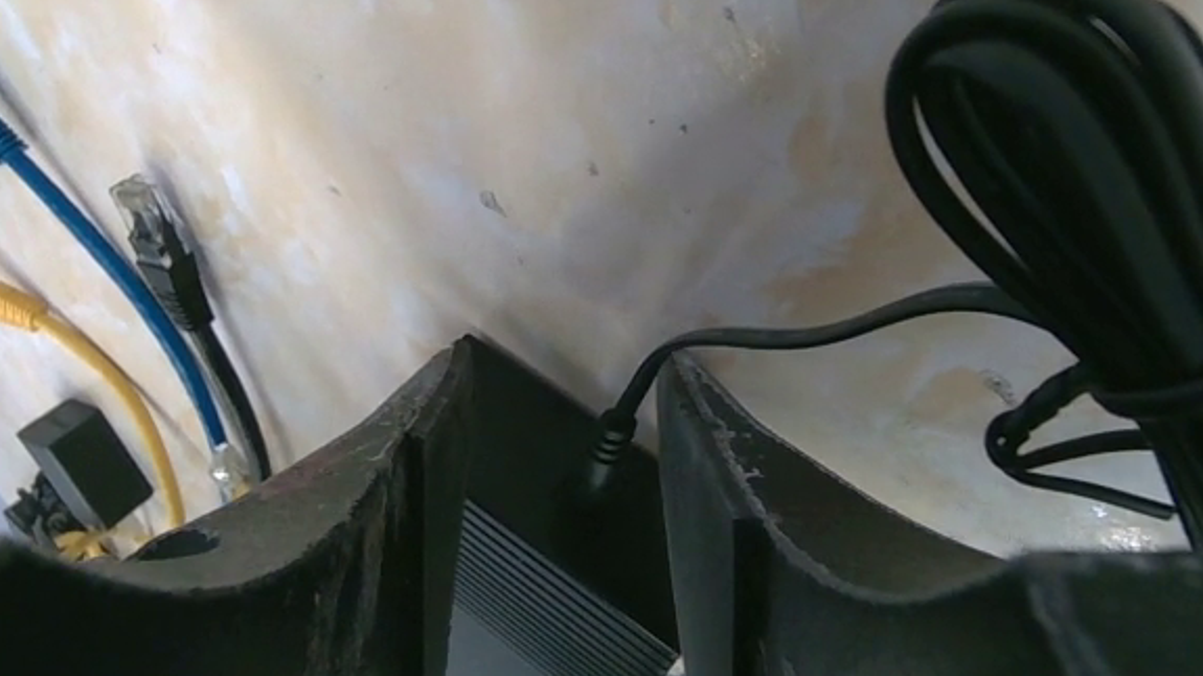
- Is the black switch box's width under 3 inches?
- yep
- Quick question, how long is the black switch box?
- 2.2 inches
